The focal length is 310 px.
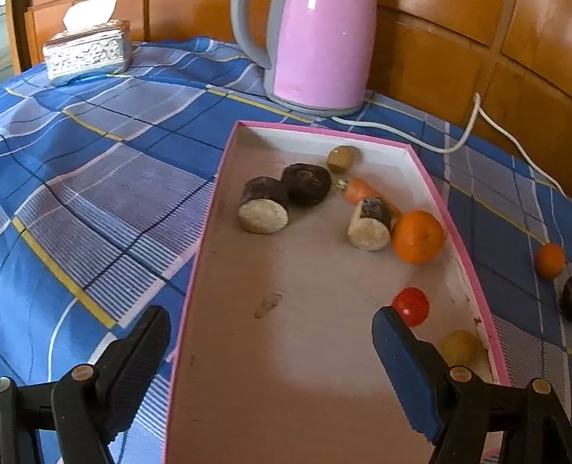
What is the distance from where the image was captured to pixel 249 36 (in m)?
0.328

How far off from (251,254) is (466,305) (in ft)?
0.532

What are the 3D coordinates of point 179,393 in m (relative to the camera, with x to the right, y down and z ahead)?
(-0.051, 0.080, 0.132)

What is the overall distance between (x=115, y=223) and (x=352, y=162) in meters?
0.224

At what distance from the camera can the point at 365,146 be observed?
0.314 meters

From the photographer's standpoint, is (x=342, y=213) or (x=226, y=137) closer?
(x=342, y=213)

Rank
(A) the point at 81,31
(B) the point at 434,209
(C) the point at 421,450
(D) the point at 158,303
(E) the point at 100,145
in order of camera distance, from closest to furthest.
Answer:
(C) the point at 421,450, (D) the point at 158,303, (B) the point at 434,209, (E) the point at 100,145, (A) the point at 81,31

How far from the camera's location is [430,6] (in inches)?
14.61

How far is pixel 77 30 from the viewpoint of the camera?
1.313 ft

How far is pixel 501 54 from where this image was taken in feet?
1.198

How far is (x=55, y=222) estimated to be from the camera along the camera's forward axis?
8.25 inches

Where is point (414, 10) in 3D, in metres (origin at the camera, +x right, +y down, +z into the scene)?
(0.219, -0.364, 0.390)

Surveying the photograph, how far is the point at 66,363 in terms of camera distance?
15.1cm

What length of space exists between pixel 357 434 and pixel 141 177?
0.892ft

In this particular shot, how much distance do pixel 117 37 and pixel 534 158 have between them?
0.803 metres

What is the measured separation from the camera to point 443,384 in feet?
0.225
